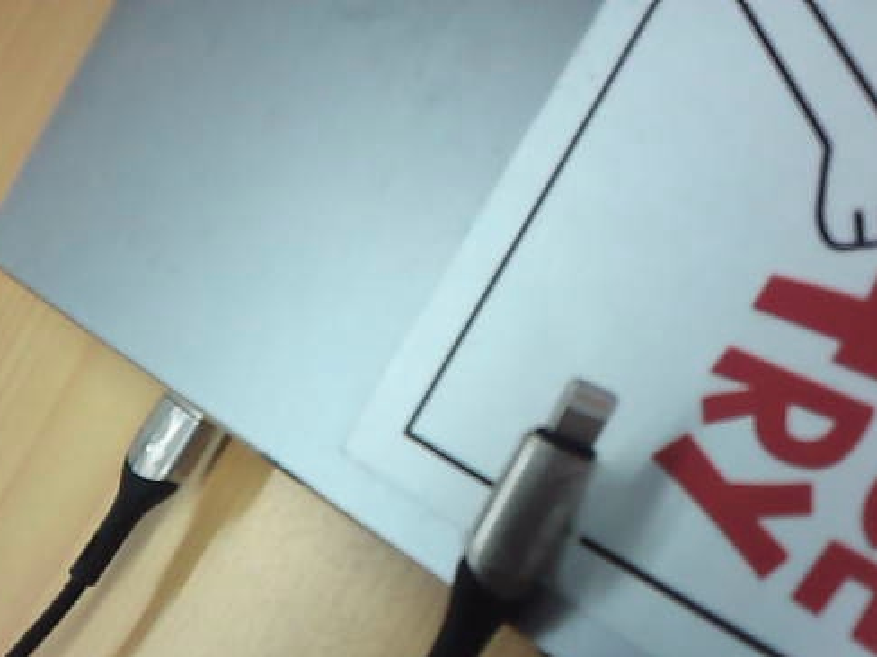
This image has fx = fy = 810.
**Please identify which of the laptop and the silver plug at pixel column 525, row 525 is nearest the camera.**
the silver plug

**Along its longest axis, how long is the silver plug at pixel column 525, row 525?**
1.0 in

